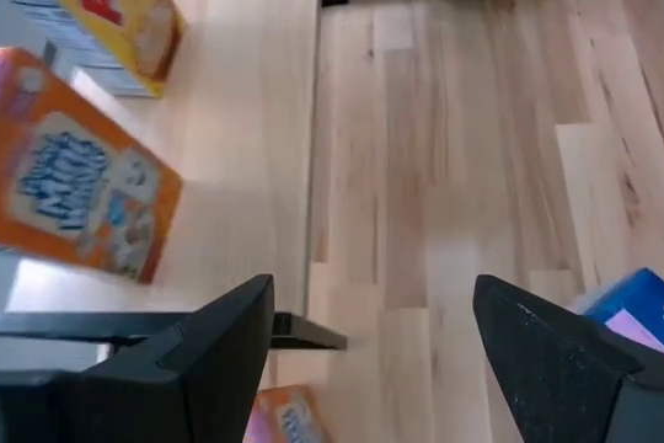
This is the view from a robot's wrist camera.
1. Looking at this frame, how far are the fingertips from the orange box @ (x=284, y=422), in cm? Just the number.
18.8
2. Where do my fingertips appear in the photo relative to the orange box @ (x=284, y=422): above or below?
above
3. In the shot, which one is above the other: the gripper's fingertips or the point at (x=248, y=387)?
the gripper's fingertips
